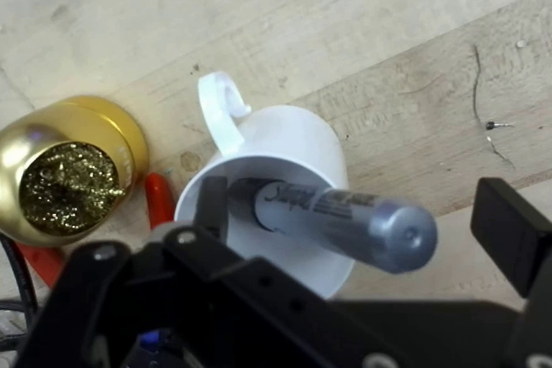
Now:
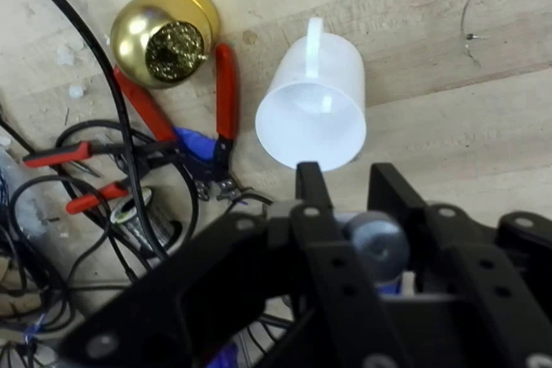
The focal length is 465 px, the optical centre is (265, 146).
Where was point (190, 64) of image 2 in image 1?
[99, 204]
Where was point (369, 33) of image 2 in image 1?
[350, 136]
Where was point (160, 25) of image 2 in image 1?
[44, 149]
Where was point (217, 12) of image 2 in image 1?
[142, 131]
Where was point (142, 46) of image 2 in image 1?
[16, 183]
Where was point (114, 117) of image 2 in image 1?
[16, 294]
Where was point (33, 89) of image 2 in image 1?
out of view
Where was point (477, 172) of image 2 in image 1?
hidden
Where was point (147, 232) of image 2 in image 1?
out of view
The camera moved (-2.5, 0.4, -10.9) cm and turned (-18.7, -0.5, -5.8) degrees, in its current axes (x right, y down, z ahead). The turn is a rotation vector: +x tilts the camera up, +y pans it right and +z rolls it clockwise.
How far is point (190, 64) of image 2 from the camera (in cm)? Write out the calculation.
In image 1: (99, 204)
Lens distortion: small
Without the rotation = (99, 204) rotated by (18.7, 0.5, 5.8) degrees = (103, 34)
Disparity in x = 103 - 190 = -87 px
Pixels from centre = 103 - 265 = -162 px
Depth = (focal length · move right - pixels from centre · move ahead) / disparity = (465 · (-2.5) - (-162) · (-10.9)) / (-87) = (-1162.5 - 1765.8) / (-87) = -2928.3 / (-87) = 33.7 cm
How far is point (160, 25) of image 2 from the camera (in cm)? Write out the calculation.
In image 1: (44, 149)
Lens distortion: small
Without the rotation = (44, 149) rotated by (18.7, 0.5, 5.8) degrees = (44, -32)
Disparity in x = 44 - 160 = -116 px
Pixels from centre = 44 - 265 = -221 px
Depth = (focal length · move right - pixels from centre · move ahead) / disparity = (465 · (-2.5) - (-221) · (-10.9)) / (-116) = (-1162.5 - 2408.9) / (-116) = -3571.4 / (-116) = 30.8 cm
